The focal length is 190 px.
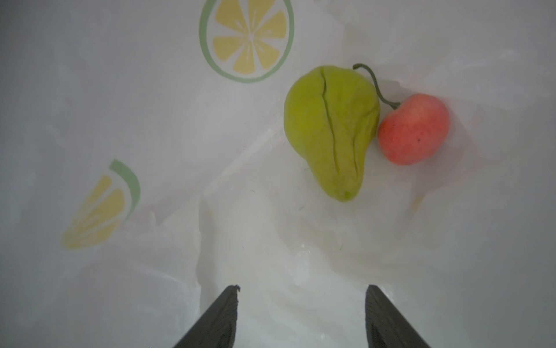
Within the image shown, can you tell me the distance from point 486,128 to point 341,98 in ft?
0.308

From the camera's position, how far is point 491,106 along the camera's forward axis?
0.123 m

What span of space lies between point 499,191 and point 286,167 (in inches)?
5.91

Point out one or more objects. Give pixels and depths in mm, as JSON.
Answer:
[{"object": "yellow-green pear", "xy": [331, 129], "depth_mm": 120}, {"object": "pinkish-red cherry", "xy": [413, 129], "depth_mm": 127}]

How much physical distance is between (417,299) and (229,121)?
231 millimetres

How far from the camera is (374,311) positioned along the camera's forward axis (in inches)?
3.23

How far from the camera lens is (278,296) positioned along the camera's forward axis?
0.178 m

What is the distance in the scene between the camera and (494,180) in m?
0.120

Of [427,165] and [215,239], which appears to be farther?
[215,239]

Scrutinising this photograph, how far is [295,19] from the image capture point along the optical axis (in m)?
0.195

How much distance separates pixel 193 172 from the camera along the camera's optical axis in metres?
0.251

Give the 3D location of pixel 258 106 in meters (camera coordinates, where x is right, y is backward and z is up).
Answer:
(-0.034, -0.211, 0.072)

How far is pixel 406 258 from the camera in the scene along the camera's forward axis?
0.137 meters

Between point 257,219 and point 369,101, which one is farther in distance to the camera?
point 257,219

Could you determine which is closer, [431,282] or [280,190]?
[431,282]

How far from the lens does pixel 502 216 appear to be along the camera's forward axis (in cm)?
11.7

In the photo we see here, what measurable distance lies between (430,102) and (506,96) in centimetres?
4.2

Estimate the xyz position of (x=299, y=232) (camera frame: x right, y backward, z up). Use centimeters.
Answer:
(0.8, -17.6, -4.7)
